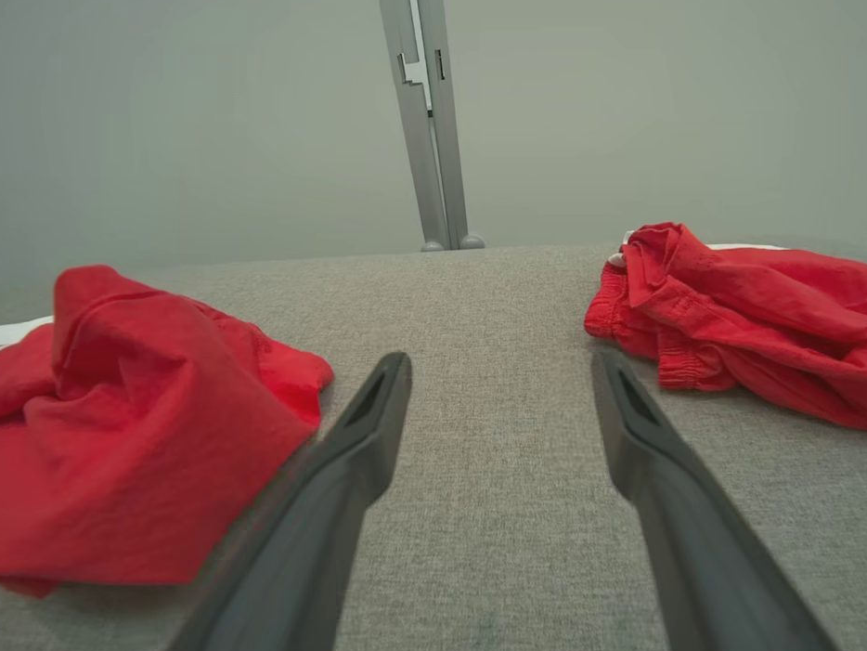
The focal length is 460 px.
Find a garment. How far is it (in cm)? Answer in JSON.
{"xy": [122, 432], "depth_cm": 15.8}
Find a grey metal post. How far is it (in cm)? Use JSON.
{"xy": [428, 125], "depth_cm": 59.7}
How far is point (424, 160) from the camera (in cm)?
62.2
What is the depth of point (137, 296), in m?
0.155
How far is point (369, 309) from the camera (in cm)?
31.1
